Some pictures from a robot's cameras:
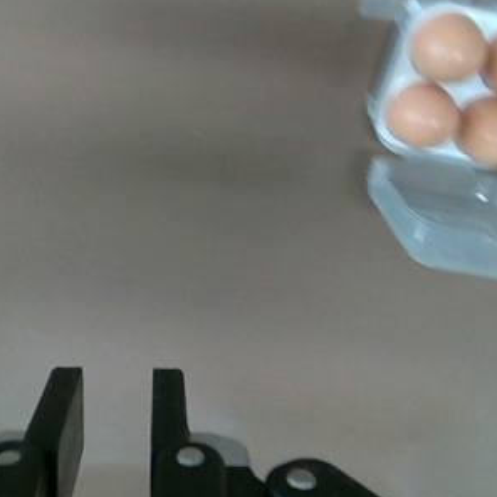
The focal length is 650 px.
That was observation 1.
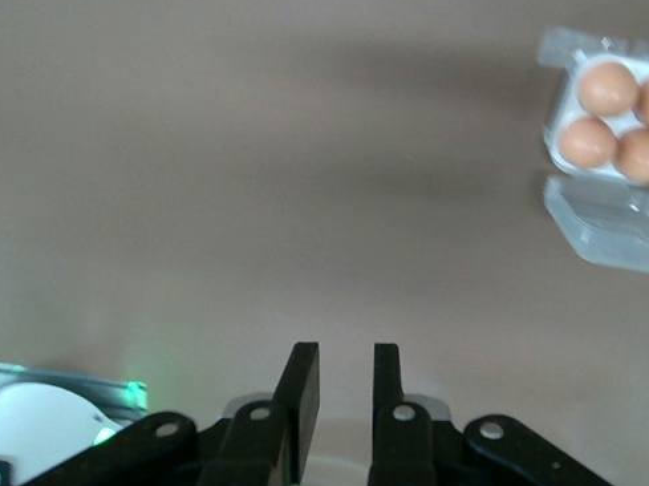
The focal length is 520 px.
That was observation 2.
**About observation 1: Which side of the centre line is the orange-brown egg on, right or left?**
right

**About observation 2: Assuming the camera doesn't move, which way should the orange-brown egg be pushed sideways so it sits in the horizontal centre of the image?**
left

